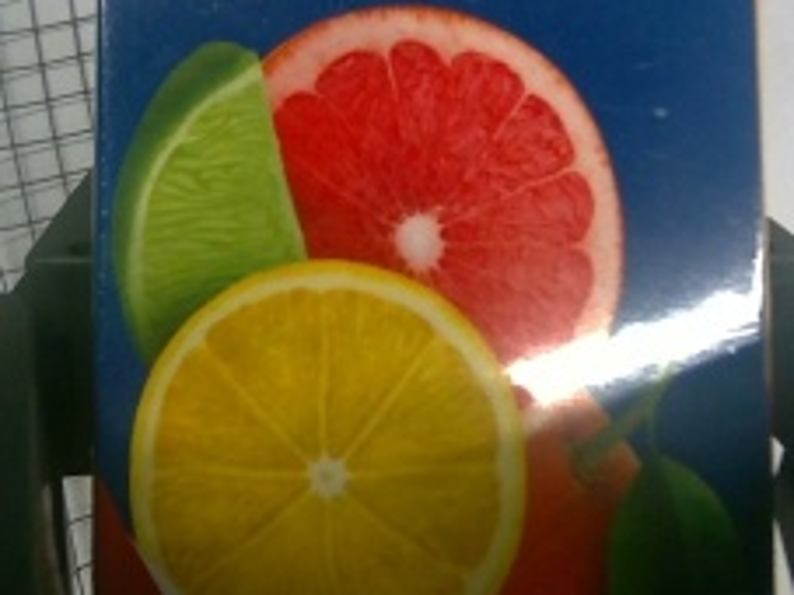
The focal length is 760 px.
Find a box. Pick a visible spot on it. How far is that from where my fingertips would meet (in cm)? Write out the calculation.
Where the fingertips would meet: at (366, 177), depth ≈ 10.8 cm
Box: at (431, 425), depth ≈ 6.6 cm
Ahead = object depth − fingertip depth = 6.6 − 10.8 = -4.2 cm
Right of the fingertips ≈ 0.4 cm
Down from the fingertips ≈ 2.3 cm
Distance = √(ahead² + right² + down²) = √((-4.2)² + 0.4² + 2.3²) = 4.8 cm
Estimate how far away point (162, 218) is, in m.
0.069
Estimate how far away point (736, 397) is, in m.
0.065
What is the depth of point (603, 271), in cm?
6.7
